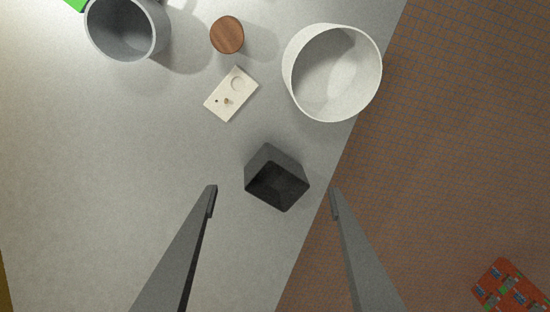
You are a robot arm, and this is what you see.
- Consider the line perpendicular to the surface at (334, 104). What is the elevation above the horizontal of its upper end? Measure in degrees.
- 1°.
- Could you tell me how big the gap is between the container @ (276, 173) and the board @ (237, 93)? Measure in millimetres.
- 74 millimeters.
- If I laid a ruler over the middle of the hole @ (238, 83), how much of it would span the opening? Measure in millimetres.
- 22 millimeters.
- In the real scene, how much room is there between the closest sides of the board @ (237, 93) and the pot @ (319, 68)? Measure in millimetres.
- 39 millimeters.
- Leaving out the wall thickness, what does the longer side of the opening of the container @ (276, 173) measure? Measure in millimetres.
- 85 millimeters.
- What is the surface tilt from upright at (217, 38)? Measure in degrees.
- 90°.
